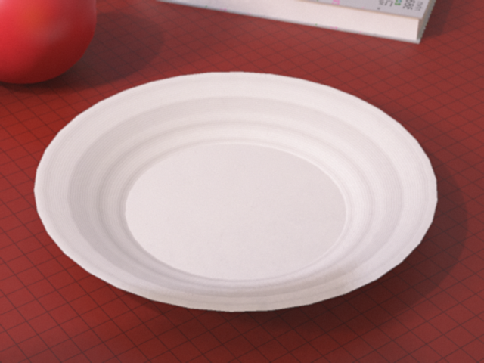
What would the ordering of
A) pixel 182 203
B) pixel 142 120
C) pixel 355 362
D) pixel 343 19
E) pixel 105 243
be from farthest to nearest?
pixel 343 19
pixel 142 120
pixel 182 203
pixel 105 243
pixel 355 362

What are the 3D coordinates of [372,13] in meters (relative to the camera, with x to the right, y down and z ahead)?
(0.072, -0.093, 0.616)

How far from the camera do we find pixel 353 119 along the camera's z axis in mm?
522

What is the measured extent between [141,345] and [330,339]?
7.2cm

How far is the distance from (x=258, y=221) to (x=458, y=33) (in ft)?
0.690

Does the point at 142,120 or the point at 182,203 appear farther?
the point at 142,120

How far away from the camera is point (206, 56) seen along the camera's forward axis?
1.973 feet

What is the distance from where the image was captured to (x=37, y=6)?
1.744 ft

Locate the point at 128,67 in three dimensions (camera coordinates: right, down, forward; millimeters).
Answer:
(-60, -60, 590)

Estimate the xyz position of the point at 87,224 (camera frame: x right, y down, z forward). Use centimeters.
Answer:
(-6.4, 1.8, 46.2)

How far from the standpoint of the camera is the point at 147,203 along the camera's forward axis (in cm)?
49.0

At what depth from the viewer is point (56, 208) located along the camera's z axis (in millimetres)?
462

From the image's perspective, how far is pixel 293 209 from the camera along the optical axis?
48.8 centimetres

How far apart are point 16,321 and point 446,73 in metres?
0.274

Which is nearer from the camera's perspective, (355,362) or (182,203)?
(355,362)

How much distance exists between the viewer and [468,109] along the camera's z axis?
1.847 feet

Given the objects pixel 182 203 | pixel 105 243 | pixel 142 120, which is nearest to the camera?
pixel 105 243

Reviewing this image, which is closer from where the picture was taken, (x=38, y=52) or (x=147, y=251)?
(x=147, y=251)

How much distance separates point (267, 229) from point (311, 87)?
3.66 inches

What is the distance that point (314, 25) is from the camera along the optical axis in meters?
0.630

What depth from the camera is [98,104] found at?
20.53 inches

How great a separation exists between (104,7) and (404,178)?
239 mm

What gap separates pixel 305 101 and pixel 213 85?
0.045m
